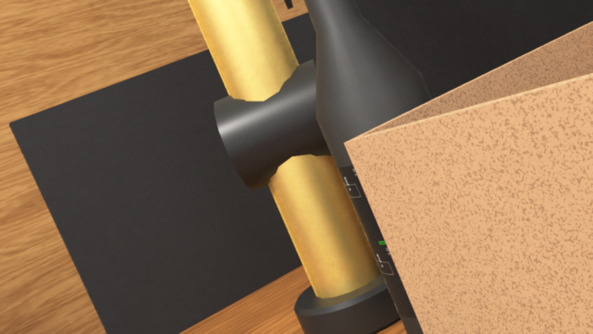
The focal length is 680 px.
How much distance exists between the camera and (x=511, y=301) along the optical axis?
1.050 ft

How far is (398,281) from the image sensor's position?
0.448 m

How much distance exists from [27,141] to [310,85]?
0.379 m

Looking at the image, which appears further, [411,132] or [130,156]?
[130,156]

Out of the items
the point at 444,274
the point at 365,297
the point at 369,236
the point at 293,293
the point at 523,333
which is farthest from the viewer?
the point at 293,293

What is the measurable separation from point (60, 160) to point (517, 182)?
2.003ft

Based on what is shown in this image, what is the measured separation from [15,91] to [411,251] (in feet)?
7.989

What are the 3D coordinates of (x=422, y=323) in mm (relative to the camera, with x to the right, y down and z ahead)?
(72, 89, 390)

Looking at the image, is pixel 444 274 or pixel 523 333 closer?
pixel 523 333

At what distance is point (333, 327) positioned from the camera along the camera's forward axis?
1.850ft

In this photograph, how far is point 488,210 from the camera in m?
0.308

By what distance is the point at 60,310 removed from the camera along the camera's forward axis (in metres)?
2.473

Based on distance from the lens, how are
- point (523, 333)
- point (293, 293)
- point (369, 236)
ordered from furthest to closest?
point (293, 293), point (369, 236), point (523, 333)

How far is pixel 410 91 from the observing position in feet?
1.404

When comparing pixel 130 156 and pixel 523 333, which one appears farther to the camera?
pixel 130 156

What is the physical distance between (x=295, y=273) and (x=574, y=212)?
618 millimetres

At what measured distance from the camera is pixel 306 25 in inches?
36.36

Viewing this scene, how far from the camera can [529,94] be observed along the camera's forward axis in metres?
0.263

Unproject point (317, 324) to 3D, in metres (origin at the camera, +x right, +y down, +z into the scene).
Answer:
(0.018, 0.132, 0.572)

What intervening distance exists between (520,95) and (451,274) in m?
0.116

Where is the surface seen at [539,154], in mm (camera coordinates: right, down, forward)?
(97, -5, 271)

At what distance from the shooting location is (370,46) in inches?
17.04

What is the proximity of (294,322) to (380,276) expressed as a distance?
0.133 meters
